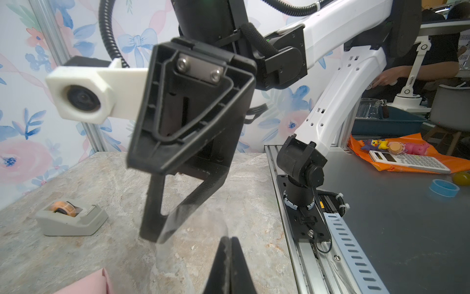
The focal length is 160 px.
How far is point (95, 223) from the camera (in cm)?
35.8
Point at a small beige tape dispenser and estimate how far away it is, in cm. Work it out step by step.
Position in the image: (67, 217)
Endpoints: (71, 199), (71, 235)
Size in pixels = 235 - 199 = 36 px
Real size: about 7.5 cm
Depth = focal length * real size / size in pixels = 160 * 7.5 / 36 = 33.3 cm
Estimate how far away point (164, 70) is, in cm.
9.3
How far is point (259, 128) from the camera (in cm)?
66.0
